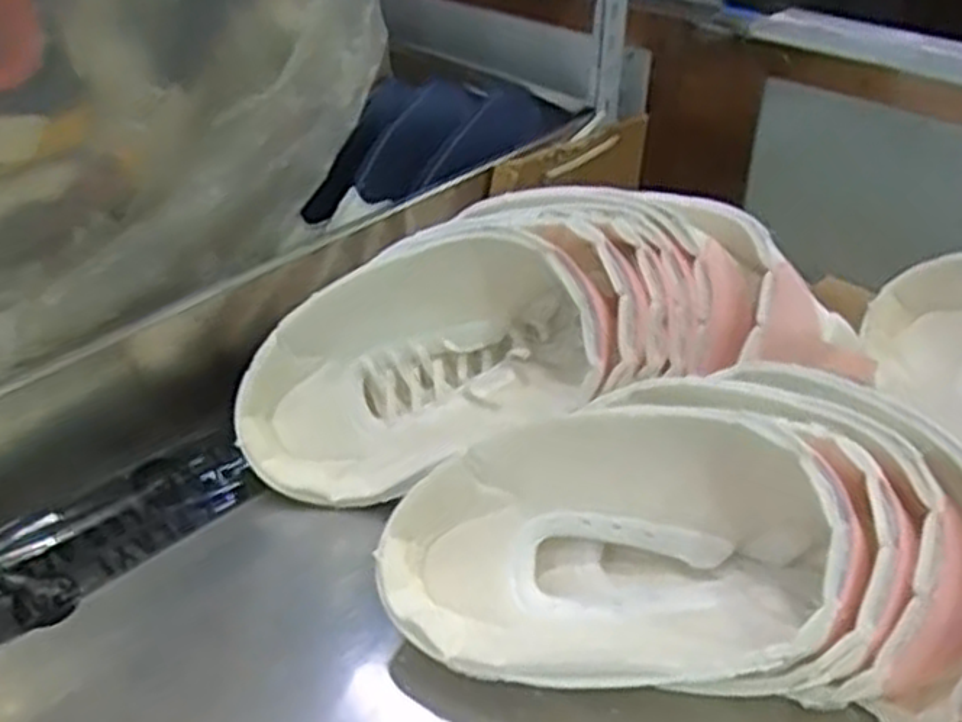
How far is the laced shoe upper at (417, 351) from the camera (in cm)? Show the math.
Opposite edges: (242, 453), (577, 281)
Real size ≈ 23.0 cm
Size in pixels = √((577 - 242)² + (453 - 281)²) = 377 px
Focal length ≈ 1000 px
Distance = focal length × real size / size in pixels = 1000 × 23.0 / 377 = 61.0 cm
